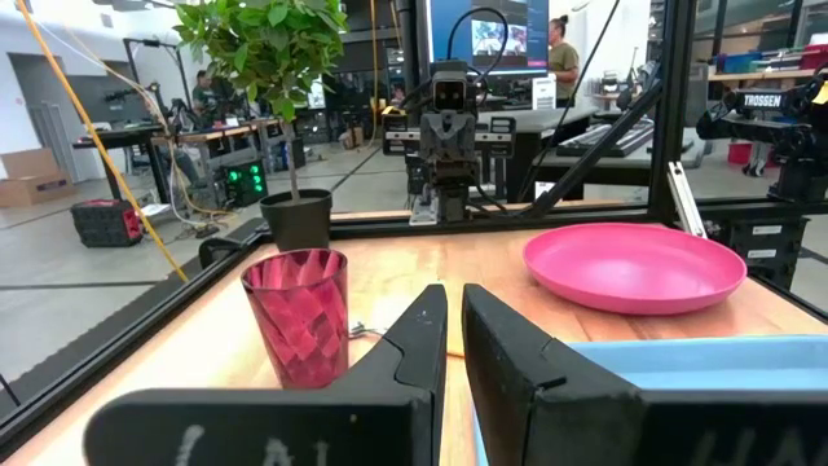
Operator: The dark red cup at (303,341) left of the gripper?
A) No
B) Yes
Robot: B) Yes
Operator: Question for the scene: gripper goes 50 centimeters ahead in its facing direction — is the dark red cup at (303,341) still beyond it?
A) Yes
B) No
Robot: B) No
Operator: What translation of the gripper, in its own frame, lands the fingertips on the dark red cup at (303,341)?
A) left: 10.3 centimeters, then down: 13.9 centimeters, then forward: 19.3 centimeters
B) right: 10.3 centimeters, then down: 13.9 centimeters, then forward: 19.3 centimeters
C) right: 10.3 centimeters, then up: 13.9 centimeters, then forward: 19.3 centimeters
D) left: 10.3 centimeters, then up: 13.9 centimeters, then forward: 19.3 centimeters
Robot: A) left: 10.3 centimeters, then down: 13.9 centimeters, then forward: 19.3 centimeters
